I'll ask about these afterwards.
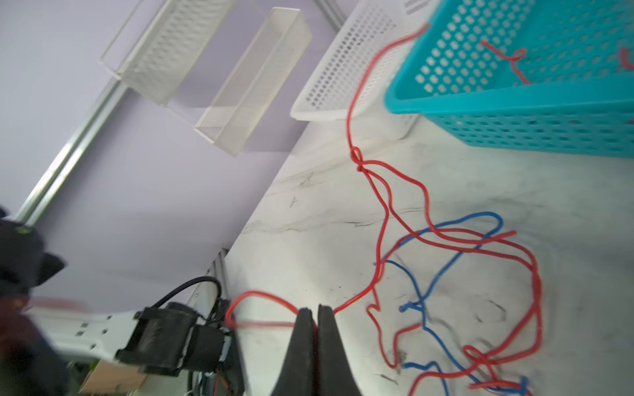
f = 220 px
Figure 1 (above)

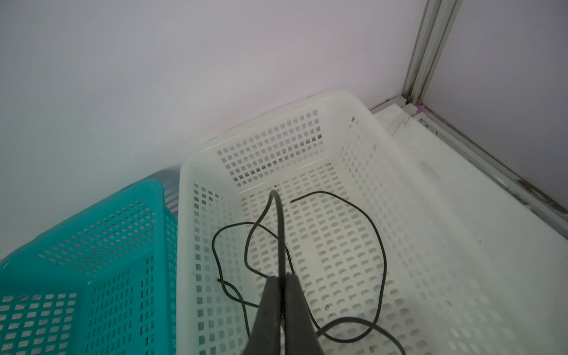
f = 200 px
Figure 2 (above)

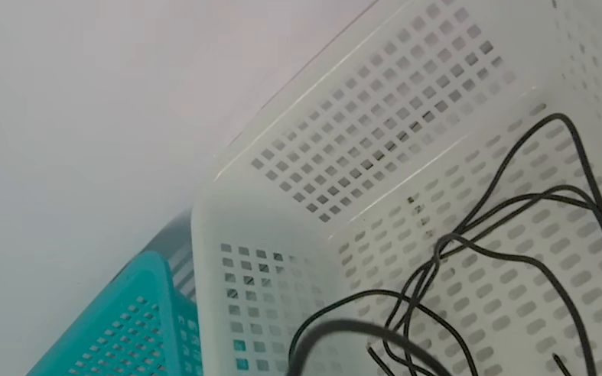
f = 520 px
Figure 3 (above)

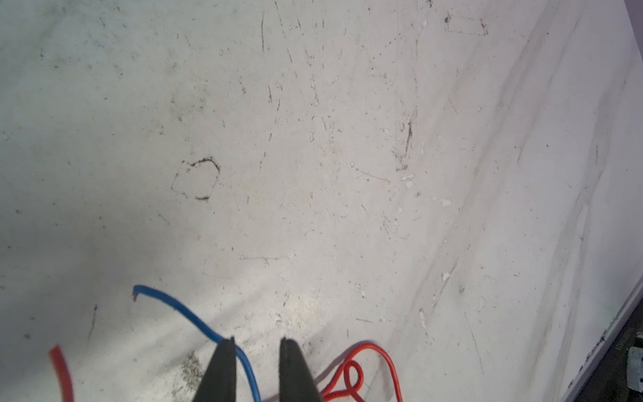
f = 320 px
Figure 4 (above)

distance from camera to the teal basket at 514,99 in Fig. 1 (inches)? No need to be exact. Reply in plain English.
Somewhere near 5 inches.
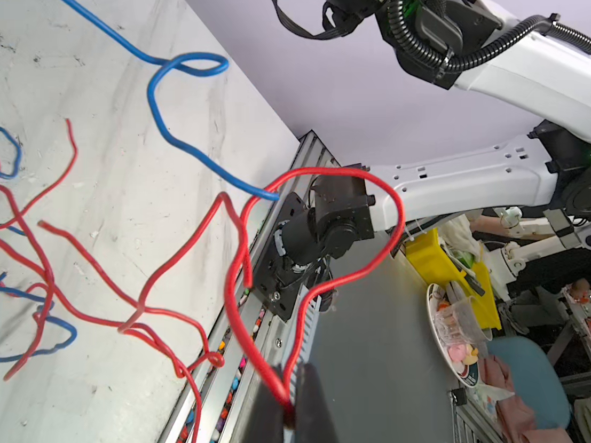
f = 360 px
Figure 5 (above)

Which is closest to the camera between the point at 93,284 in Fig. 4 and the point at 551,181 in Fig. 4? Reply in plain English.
the point at 93,284 in Fig. 4
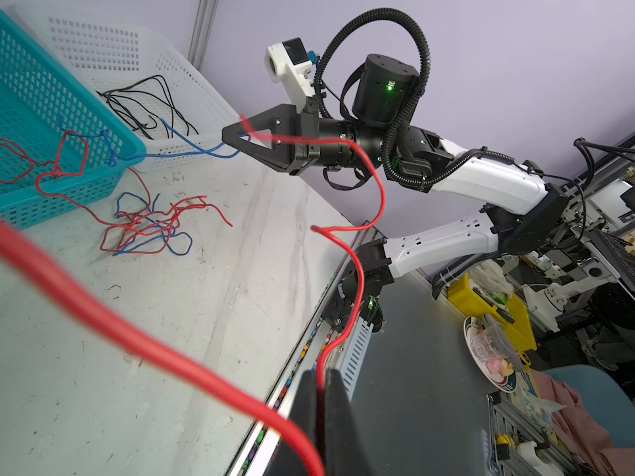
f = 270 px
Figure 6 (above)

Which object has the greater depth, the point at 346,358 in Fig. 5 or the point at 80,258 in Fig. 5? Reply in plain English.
My answer is the point at 346,358 in Fig. 5.
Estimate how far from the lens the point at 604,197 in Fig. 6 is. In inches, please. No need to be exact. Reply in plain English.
23 inches from the camera.
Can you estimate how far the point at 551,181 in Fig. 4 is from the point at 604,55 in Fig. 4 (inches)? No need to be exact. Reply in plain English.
Looks like 7 inches.
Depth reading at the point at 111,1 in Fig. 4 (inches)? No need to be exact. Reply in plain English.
The point at 111,1 in Fig. 4 sits about 5 inches away.
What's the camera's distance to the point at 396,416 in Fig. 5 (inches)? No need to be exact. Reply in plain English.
22 inches.
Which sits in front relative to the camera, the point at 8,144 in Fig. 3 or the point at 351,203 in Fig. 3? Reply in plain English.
The closer one is the point at 8,144 in Fig. 3.
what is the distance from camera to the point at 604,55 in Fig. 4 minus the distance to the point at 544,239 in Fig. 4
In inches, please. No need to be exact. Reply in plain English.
The point at 604,55 in Fig. 4 is farther by 4 inches.
